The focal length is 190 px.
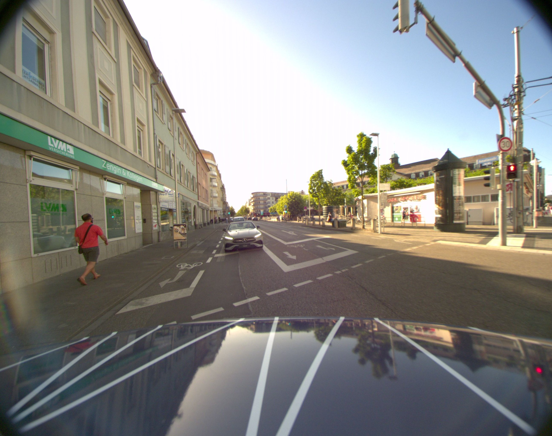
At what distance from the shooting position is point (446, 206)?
12.4 m

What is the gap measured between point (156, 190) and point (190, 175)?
12615 mm

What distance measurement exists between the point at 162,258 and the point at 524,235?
17.0 metres

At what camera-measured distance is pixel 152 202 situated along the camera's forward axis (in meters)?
12.0

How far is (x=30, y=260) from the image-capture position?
4.71 m

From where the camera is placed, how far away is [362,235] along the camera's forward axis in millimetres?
13783

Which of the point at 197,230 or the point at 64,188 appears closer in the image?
the point at 64,188

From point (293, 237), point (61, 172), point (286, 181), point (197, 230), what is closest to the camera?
point (61, 172)

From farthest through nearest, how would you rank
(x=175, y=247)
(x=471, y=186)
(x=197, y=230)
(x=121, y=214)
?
1. (x=197, y=230)
2. (x=471, y=186)
3. (x=175, y=247)
4. (x=121, y=214)

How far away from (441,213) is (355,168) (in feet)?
22.1

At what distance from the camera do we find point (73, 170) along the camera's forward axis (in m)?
5.95

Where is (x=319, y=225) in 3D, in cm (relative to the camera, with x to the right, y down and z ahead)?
(540, 65, 2458)

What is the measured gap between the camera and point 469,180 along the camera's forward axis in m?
16.1

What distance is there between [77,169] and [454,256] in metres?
12.4

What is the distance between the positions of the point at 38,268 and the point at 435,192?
61.8 ft

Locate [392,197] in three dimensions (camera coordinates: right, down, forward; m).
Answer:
(14.83, -2.91, 25.00)

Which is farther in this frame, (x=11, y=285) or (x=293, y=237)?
(x=293, y=237)

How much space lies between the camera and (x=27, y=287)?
4.64m

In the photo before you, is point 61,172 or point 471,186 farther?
point 471,186

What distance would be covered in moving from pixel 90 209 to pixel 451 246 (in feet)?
47.2

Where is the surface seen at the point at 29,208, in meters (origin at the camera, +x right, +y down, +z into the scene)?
(-6.15, -0.29, 4.81)

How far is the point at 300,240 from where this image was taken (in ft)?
39.2

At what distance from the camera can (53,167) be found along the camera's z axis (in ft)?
17.4
